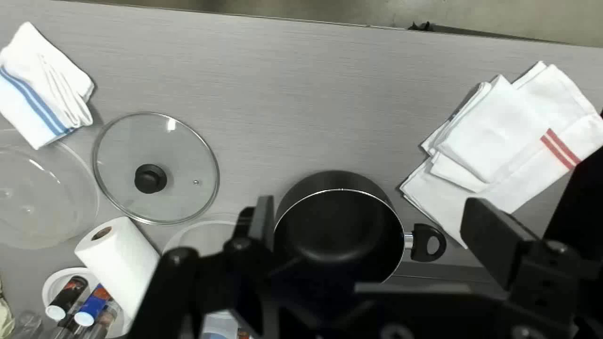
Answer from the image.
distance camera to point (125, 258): 0.67m.
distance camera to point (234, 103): 0.63m.
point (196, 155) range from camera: 0.67m.
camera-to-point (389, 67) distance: 0.60m.
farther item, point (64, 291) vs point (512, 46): Point (64, 291).
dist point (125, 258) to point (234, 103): 0.37m.
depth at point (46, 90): 0.58m.
